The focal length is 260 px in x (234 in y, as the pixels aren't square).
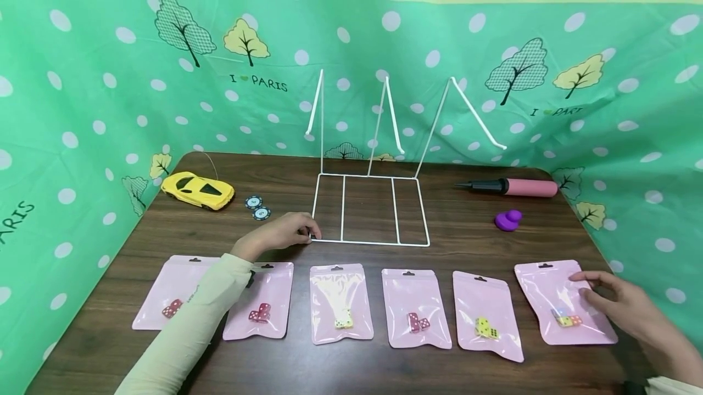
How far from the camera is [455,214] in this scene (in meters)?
0.596

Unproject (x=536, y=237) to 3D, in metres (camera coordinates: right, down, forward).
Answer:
(0.427, 0.095, 0.564)

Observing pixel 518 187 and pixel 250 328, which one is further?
pixel 518 187

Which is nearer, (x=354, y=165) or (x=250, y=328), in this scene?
(x=250, y=328)

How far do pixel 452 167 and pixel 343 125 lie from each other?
0.330m

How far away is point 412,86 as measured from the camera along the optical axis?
459 mm

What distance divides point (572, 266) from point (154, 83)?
910 mm

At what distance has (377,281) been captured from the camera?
1.589 feet

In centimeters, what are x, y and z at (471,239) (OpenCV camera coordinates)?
(28.0, 10.0, 55.6)

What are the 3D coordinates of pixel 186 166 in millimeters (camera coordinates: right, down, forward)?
(-418, -95, 686)

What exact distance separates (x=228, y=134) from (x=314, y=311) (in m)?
0.513

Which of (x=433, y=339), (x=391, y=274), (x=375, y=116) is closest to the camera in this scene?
(x=433, y=339)

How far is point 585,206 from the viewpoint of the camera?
58.8cm

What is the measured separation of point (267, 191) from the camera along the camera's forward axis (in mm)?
626

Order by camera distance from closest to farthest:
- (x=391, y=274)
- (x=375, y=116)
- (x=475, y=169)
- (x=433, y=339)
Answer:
1. (x=433, y=339)
2. (x=391, y=274)
3. (x=375, y=116)
4. (x=475, y=169)

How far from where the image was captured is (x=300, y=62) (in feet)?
1.531

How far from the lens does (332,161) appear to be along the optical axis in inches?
27.87

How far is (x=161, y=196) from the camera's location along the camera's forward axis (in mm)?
609

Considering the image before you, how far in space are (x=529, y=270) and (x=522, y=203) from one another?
8.07 inches

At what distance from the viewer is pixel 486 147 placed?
594 millimetres

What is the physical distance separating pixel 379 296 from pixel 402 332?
71 millimetres

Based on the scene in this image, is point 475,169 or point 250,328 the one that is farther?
point 475,169

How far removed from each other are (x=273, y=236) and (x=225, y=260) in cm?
8.3
